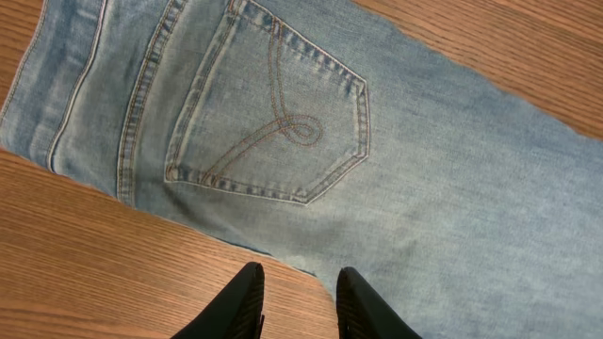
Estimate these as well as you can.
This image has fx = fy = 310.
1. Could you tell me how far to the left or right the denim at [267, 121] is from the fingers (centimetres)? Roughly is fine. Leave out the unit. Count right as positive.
-3
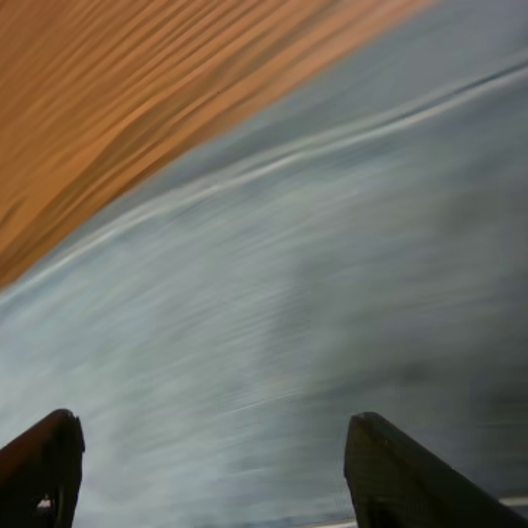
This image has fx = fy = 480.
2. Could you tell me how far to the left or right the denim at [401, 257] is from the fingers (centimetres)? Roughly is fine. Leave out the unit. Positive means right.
6
